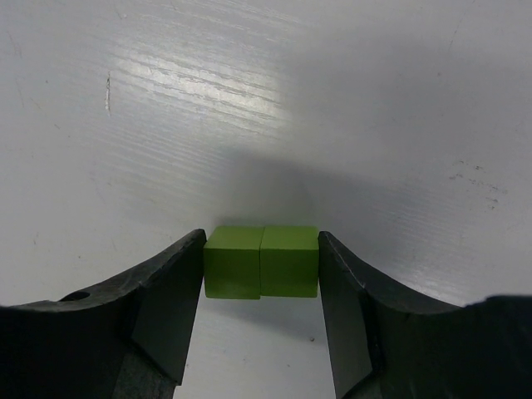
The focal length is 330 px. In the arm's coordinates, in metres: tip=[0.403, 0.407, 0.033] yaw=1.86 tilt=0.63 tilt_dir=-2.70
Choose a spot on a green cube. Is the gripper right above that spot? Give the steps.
Green cube: at (288, 248)
Where the gripper would land: (260, 238)
Gap right in the picture ≈ 0.014 m
Gap up in the picture ≈ 0.002 m
Picture right, in the arm's axes = (cos(yaw), sin(yaw)) = (cos(1.86), sin(1.86)) = (-0.285, 0.958)
Picture up, in the arm's axes = (-sin(yaw), cos(yaw)) = (-0.958, -0.285)
Move = gap right · picture right + gap up · picture up = 0.014 · (-0.285, 0.958) + 0.002 · (-0.958, -0.285) = (-0.006, 0.013) m
Goal = tip + move = (0.403, 0.407) + (-0.006, 0.013) = (0.397, 0.420) m
Length of the move = √((-0.006)² + 0.013²) = 0.014 m
Lined up (within 0.02 m)? 0.014 < 0.02, so yes
